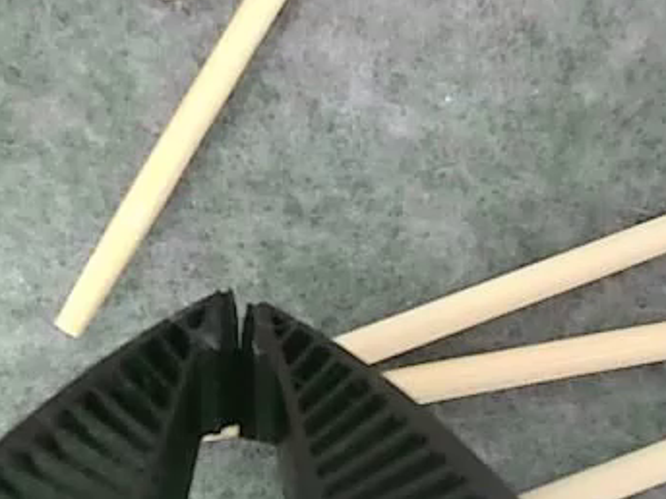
(1) Ranking the surface at (x=308, y=399) and the surface at (x=146, y=6) by distance from the camera, which comes out farther? Tell me briefly.
Solution: The surface at (x=146, y=6) is deeper.
(2) What's the as-the-crow-flies distance from the surface at (x=366, y=300) to the surface at (x=169, y=345)? Tell me briefly.
Solution: It comes to 3.8 centimeters.
(3) Depth to the surface at (x=169, y=345), please. Tell me briefly.
Solution: Somewhere near 11.7 centimeters.
